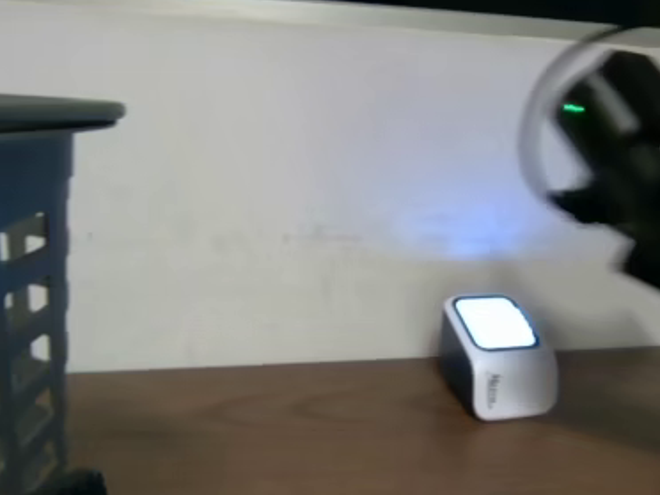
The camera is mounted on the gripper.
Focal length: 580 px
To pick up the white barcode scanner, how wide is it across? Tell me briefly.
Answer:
121 mm
